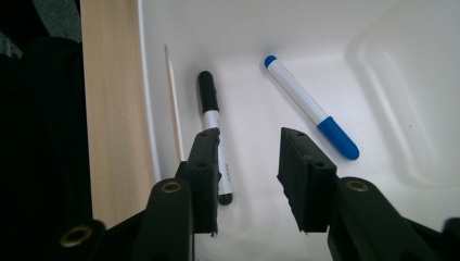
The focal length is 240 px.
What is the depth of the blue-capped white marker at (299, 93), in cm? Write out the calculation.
Actual size ~ 13.9 cm
Edge pixels: (267, 57), (356, 159)
Apparent size = sqrt((356 - 267)**2 + (159 - 57)**2) = 135 px
Distance from the camera = focal length * actual size / apparent size = 240 * 13.9 / 135 = 24.7 cm
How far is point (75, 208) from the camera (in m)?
0.249
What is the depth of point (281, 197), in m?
0.225
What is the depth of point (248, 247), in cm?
21.3
